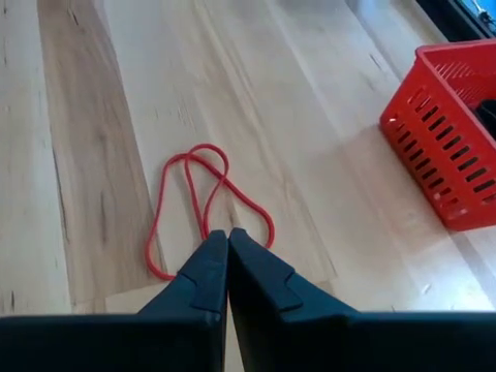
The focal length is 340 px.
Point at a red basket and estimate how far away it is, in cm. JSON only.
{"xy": [464, 72], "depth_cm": 23.0}
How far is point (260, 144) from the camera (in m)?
0.21
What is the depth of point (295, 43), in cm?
26.3
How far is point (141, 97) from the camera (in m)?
0.20
